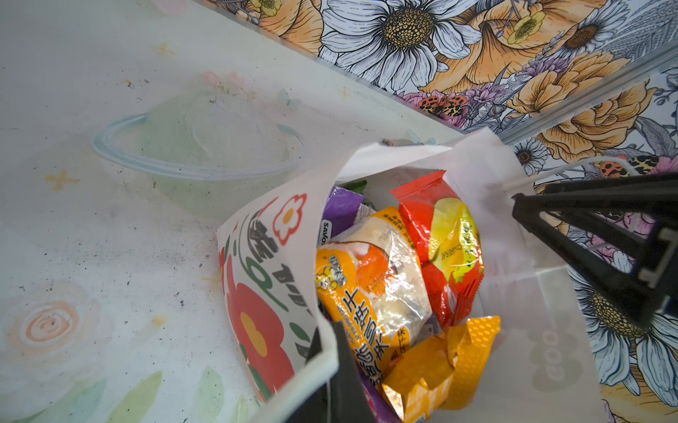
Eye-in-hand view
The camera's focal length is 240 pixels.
Prompt: How far do you reckon the point at (164, 230) is from the point at (308, 103), in inches?
Response: About 12.5 inches.

Prompt: How far do you reckon the point at (502, 124) is from the point at (331, 43), in inches?
Response: About 24.9 inches.

Prompt: How far do you reckon the point at (200, 50) is from the point at (106, 15), in inches?
Response: About 4.5 inches.

Prompt: What distance is the point at (200, 50) from the camera at, in inches?
Response: About 15.1 inches.

Prompt: camera to the point at (331, 43) longer than camera to the point at (502, 124)? True or false?
Response: False.

